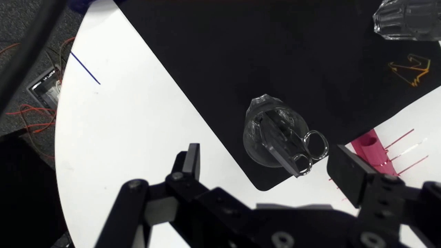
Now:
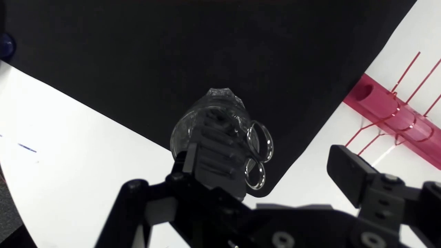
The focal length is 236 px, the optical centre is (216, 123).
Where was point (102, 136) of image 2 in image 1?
[162, 94]
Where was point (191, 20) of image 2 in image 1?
[275, 38]
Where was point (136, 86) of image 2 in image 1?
[210, 67]
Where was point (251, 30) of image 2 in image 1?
[313, 65]
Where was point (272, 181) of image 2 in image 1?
[275, 181]
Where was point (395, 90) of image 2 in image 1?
[387, 149]
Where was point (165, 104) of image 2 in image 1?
[224, 90]
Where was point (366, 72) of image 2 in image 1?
[374, 128]
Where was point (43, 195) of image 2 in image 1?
[86, 121]
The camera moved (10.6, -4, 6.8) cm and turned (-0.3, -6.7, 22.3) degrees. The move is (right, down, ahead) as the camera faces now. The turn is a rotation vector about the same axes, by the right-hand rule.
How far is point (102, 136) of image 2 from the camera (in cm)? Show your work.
Match in image 1: (162, 94)
Lens distortion: small
Without the rotation = (162, 94) rotated by (0.3, 6.7, -22.3) degrees = (183, 110)
Disparity in x = 183 - 102 = 81 px
Pixels from centre = 183 - 216 = -33 px
Depth = (focal length · move right - pixels from centre · move ahead) / disparity = (236 · 10.6 - (-33) · 6.8) / 81 = (2501.6 - (-224.4)) / 81 = 2726 / 81 = 33.7 cm
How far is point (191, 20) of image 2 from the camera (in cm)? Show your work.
Match in image 1: (275, 38)
Lens distortion: small
Without the rotation = (275, 38) rotated by (0.3, 6.7, -22.3) degrees = (266, 12)
Disparity in x = 266 - 191 = 75 px
Pixels from centre = 266 - 216 = 50 px
Depth = (focal length · move right - pixels from centre · move ahead) / disparity = (236 · 10.6 - 50 · 6.8) / 75 = (2501.6 - 340) / 75 = 2161.6 / 75 = 28.8 cm
